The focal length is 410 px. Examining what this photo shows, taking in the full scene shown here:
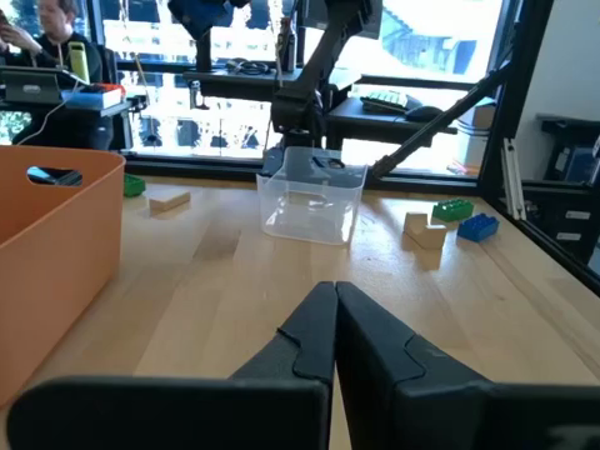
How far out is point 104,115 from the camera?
6.724 ft

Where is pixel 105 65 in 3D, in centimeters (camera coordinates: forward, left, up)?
(279.7, 135.6, 111.1)

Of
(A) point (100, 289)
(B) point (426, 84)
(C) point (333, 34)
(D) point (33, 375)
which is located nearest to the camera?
(D) point (33, 375)

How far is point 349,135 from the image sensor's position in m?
1.20

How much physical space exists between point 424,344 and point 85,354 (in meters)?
0.35

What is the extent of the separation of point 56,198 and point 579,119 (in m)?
3.96

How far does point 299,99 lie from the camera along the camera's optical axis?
673 mm

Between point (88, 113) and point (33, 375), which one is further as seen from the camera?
point (88, 113)

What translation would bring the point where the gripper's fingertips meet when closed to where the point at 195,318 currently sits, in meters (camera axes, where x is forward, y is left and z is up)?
(0.285, 0.112, -0.071)

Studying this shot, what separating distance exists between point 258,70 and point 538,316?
1.16 m

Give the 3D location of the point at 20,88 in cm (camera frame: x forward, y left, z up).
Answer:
(196.8, 138.0, 67.6)

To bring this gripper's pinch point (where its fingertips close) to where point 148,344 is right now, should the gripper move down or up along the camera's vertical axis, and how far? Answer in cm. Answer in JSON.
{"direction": "down", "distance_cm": 8.6}

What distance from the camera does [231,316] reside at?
401mm

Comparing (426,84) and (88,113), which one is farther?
(426,84)

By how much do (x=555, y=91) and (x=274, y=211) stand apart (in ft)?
11.71

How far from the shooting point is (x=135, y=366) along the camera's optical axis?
329mm

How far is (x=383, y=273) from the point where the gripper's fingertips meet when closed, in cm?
40.7

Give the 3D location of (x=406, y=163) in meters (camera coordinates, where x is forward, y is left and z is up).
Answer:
(0.871, -0.229, 0.133)

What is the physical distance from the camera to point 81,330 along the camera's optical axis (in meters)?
0.36

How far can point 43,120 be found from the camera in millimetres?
2070

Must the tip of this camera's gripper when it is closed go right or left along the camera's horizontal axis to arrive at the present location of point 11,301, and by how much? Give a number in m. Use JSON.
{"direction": "left", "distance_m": 0.197}

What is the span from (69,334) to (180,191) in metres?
0.35

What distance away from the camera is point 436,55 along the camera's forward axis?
3.54 metres

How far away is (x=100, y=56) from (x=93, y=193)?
2.86 metres

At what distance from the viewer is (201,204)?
0.68 meters

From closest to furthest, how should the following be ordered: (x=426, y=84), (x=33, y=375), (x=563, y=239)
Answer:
(x=33, y=375) < (x=563, y=239) < (x=426, y=84)

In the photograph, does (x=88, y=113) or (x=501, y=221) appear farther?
(x=88, y=113)
